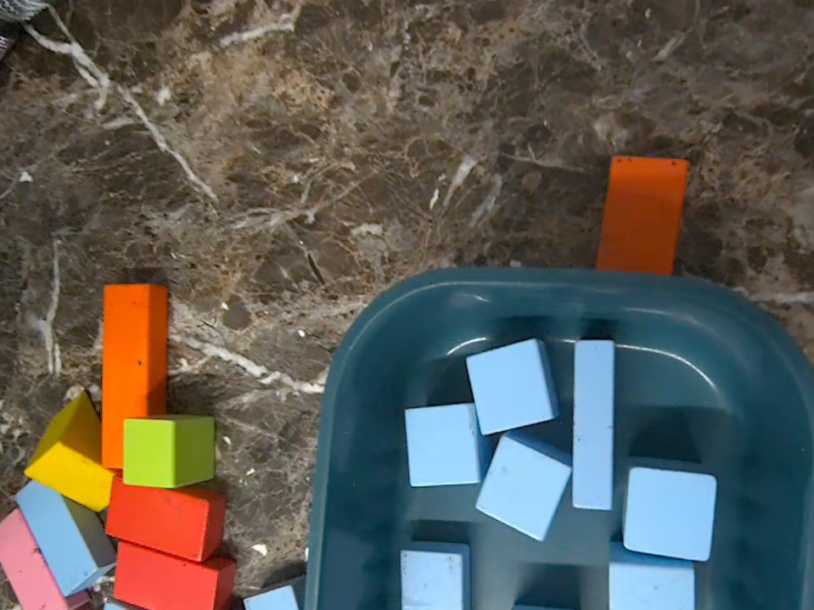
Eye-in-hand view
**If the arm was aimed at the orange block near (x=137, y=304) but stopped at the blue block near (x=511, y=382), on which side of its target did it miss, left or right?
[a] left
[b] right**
b

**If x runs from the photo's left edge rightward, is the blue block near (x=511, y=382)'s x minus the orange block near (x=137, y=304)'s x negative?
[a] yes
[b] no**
b

